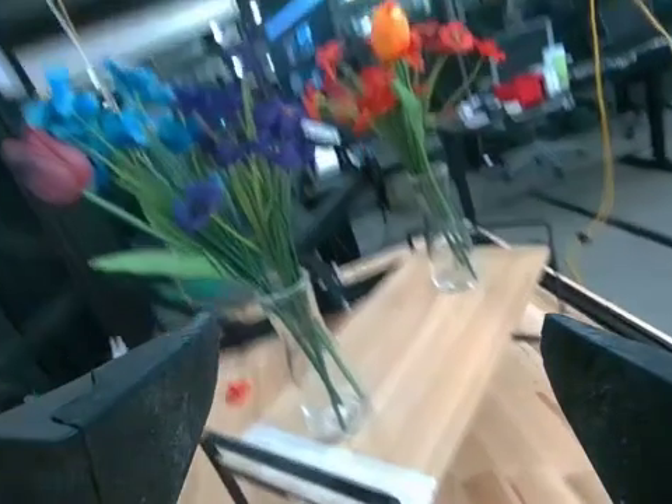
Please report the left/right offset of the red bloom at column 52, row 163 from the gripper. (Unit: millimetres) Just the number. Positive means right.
-182

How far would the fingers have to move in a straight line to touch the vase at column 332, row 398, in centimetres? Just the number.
29.9

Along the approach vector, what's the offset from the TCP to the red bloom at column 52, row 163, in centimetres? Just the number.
16.7

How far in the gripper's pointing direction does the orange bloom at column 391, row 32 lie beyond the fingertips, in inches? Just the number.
13.5

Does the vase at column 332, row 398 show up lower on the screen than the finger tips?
Yes

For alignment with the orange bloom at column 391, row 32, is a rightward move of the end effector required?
Yes

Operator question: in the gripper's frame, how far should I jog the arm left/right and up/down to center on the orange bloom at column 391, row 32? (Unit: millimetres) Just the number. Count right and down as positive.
(28, -98)

